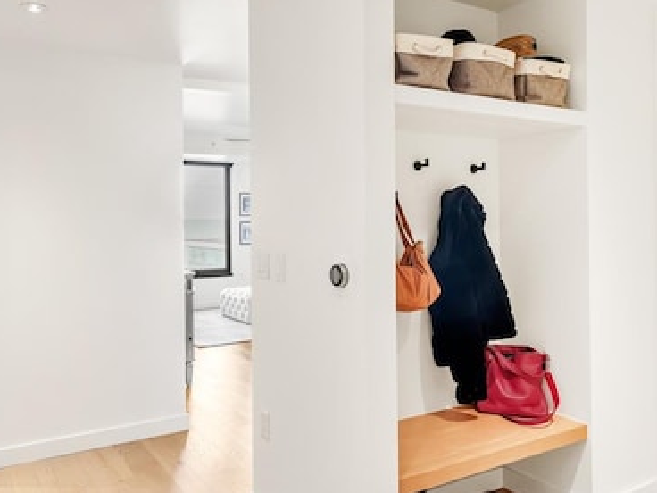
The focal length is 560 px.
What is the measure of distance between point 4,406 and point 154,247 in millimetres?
1236

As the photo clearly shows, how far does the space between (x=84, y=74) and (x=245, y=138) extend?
3601 mm

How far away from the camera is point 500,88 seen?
2.30m

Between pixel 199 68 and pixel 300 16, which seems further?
pixel 199 68

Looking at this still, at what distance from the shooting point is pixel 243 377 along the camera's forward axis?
4870 mm

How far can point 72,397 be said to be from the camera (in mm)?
3144

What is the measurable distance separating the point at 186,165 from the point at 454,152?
6114 millimetres

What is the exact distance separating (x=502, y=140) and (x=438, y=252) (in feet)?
2.28

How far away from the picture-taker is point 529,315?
280 centimetres

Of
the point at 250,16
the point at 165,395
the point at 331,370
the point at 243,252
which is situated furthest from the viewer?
the point at 243,252

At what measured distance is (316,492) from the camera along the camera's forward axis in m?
2.10

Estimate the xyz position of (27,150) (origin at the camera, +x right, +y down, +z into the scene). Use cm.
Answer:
(-168, -53, 296)

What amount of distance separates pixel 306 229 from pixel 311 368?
0.53 meters

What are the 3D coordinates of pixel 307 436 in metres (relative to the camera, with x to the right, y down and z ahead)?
(-0.08, 0.72, 2.14)

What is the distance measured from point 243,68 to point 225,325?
4158 millimetres

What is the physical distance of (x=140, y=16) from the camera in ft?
8.66

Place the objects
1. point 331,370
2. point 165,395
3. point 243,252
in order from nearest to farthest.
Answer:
point 331,370 < point 165,395 < point 243,252

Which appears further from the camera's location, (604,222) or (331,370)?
(604,222)

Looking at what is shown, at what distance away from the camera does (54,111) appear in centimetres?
304

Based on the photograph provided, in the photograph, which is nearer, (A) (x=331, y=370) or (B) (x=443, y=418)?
(A) (x=331, y=370)

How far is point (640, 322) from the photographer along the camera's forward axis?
2.80 m

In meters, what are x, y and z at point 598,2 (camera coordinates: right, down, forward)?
(1.15, -1.05, 2.59)

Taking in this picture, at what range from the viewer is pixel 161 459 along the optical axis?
3.11 metres
